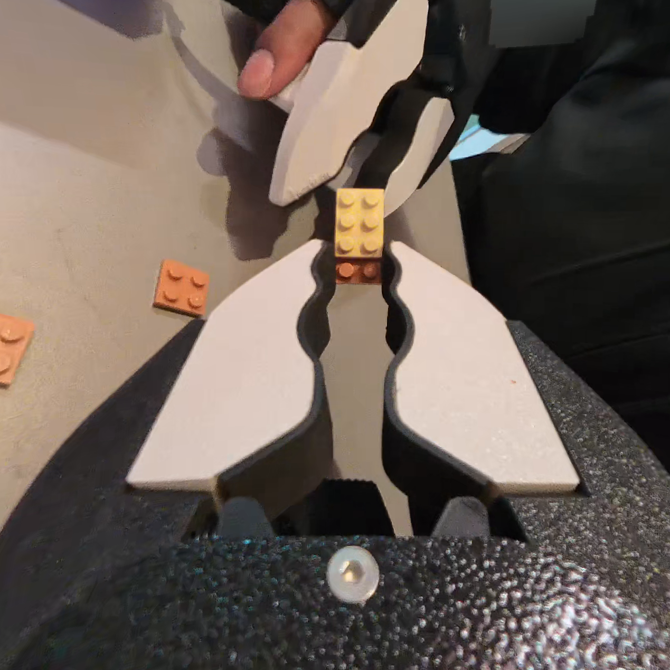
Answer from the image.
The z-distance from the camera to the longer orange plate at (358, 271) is 141mm.
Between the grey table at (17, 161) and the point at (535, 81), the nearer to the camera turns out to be the grey table at (17, 161).
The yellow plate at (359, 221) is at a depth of 139mm.
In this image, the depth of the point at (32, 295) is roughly 118mm.
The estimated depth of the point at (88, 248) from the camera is 130mm.
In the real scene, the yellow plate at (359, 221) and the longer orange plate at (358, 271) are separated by 17mm, point to point.
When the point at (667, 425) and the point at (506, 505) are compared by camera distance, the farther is the point at (667, 425).
